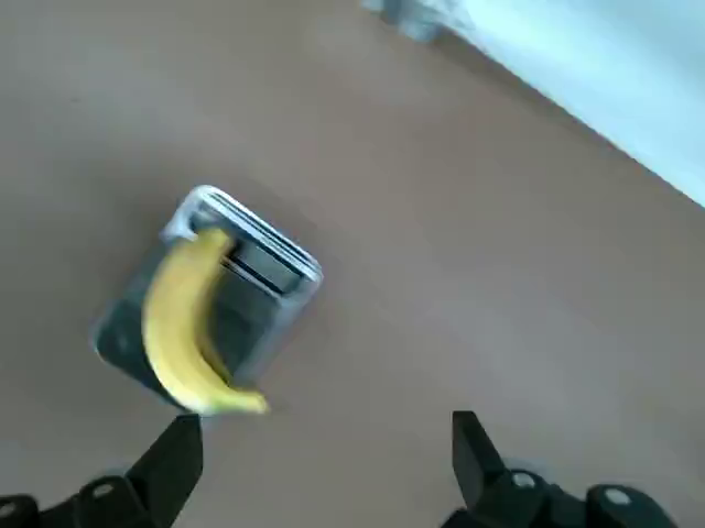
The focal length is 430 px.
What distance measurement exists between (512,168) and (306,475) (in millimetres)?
391

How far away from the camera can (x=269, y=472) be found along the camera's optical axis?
17.32 inches

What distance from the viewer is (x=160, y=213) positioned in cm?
44.2

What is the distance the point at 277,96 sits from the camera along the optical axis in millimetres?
450

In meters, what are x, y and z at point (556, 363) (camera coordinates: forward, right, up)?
(0.453, 0.217, -0.105)

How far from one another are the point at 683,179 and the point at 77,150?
641 mm

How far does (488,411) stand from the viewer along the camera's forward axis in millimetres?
450

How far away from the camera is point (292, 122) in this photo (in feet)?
1.476

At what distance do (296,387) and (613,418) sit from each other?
33.9 cm

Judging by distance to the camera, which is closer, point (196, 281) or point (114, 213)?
point (196, 281)

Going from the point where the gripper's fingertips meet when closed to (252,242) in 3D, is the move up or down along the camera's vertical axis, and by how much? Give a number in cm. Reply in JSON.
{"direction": "up", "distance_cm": 7.8}

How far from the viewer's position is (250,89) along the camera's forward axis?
45.0cm

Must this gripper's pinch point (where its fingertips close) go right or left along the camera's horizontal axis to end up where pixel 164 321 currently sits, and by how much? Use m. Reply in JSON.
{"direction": "left", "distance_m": 0.161}

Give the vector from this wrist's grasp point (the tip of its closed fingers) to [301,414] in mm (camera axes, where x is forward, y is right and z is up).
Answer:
(288, -46, -100)

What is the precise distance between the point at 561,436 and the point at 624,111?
0.345m

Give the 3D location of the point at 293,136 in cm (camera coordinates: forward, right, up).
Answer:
(45.0, -6.4, 13.6)

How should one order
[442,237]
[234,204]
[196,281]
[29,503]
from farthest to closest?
[442,237]
[234,204]
[196,281]
[29,503]

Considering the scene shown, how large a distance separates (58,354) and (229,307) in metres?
0.188

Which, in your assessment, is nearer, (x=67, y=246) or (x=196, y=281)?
(x=196, y=281)

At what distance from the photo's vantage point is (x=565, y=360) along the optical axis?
454 mm

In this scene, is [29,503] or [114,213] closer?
[29,503]

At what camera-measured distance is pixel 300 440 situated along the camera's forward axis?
1.451 feet

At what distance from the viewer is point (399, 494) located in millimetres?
444

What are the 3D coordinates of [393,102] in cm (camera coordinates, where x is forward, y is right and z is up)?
(45.5, 4.3, 17.5)

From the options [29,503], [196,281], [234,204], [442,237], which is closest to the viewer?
[29,503]

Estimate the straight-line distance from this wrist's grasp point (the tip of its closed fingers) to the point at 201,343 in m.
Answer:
0.284

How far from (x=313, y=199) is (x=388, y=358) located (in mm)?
184
